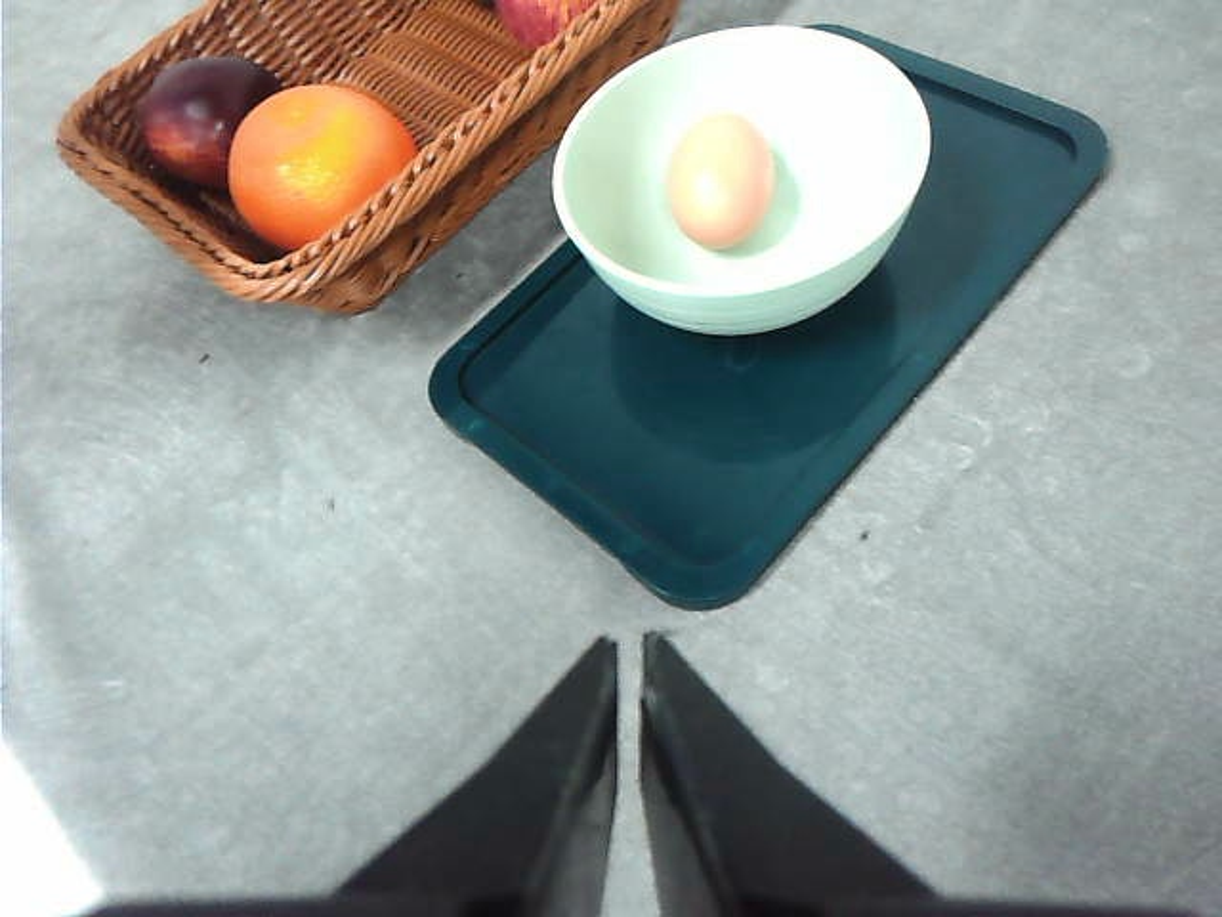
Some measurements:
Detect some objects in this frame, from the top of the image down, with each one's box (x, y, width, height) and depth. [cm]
- brown wicker basket: [57, 0, 621, 313]; 35.0 cm
- light green bowl: [554, 27, 376, 307]; 33.9 cm
- dark green tray: [430, 27, 676, 582]; 32.0 cm
- dark purple plum: [137, 57, 144, 132]; 37.7 cm
- orange fruit: [227, 84, 189, 164]; 34.5 cm
- brown egg: [666, 113, 109, 137]; 33.9 cm

